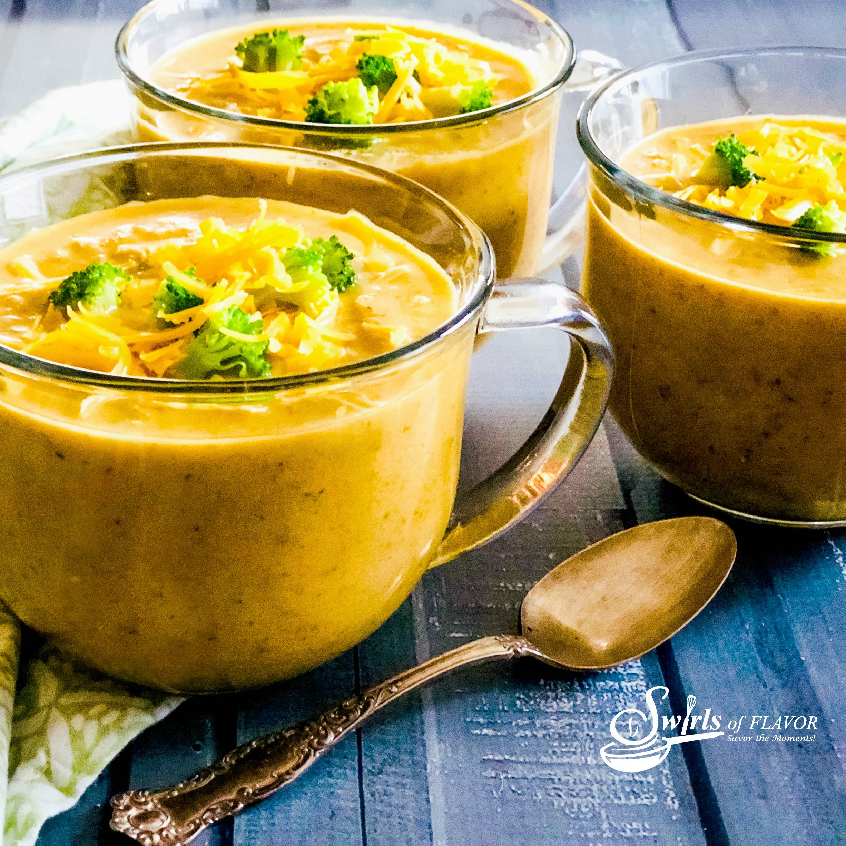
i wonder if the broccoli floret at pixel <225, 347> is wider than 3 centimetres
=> No.
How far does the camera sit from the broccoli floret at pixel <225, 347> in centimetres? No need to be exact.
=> Around 33 centimetres.
